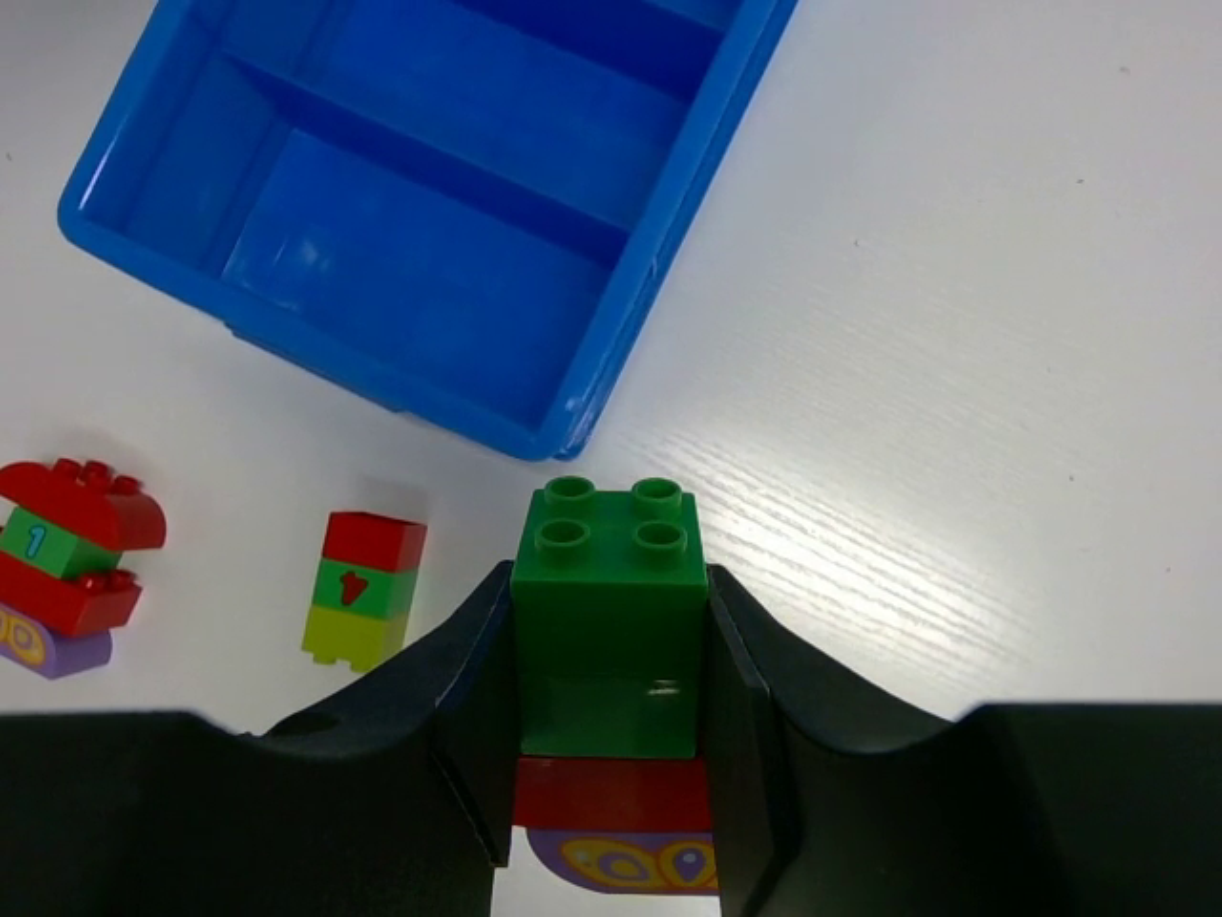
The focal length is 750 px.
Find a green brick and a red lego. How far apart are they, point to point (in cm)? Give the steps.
Green brick: at (379, 593), depth: about 30.0 cm
Red lego: at (363, 539), depth: about 30.1 cm
Difference across the image: about 2.2 cm
Depth difference = 30.1 - 30.0 = 0.1 cm
Total distance = sqrt(difference across the image^2 + depth difference^2) = sqrt(2.2^2 + 0.1^2) = 2.2 cm
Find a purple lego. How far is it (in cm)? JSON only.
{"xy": [48, 654], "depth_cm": 30.5}
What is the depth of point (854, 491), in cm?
32.3
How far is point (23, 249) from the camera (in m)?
0.347
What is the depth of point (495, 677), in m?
0.101
